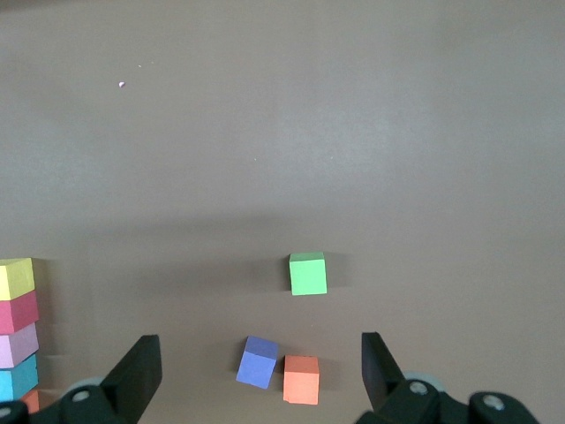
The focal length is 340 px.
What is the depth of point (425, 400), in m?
0.098
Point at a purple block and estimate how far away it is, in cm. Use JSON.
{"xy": [18, 344], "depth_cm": 61.1}
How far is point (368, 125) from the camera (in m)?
0.606
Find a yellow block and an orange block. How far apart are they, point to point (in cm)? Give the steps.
Yellow block: at (16, 271), depth ~ 59.7 cm
Orange block: at (301, 388), depth ~ 60.7 cm
Gap across the image ~ 54.6 cm
Depth gap = 60.7 - 59.7 = 1.0 cm
Total distance = sqrt(gap across the image**2 + depth gap**2) = sqrt(54.6**2 + 1.0**2) = 54.6 cm
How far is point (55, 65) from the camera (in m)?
0.602
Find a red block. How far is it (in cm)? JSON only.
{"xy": [18, 313], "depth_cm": 60.2}
